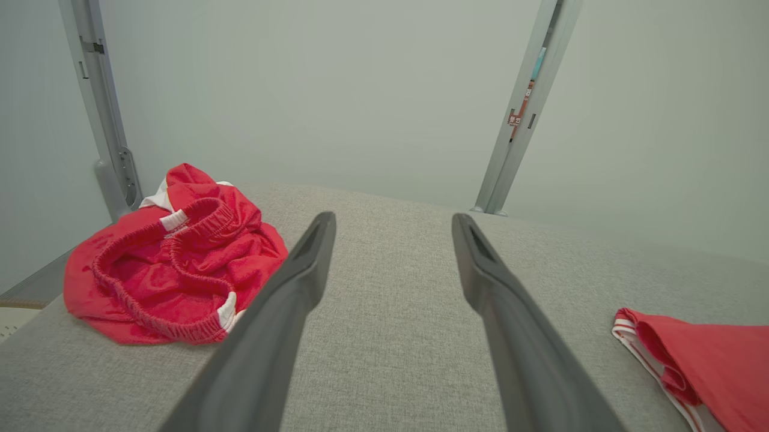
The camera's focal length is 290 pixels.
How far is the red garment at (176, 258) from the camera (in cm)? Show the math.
Real size: about 15.8 cm
Endpoints: (114, 339), (232, 186)
Apparent size = sqrt((232 - 114)^2 + (339 - 186)^2) = 193 px
Distance = focal length * real size / apparent size = 290 * 15.8 / 193 = 23.7 cm
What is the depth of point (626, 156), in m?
0.70
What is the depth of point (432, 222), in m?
0.42
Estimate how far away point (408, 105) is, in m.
0.69
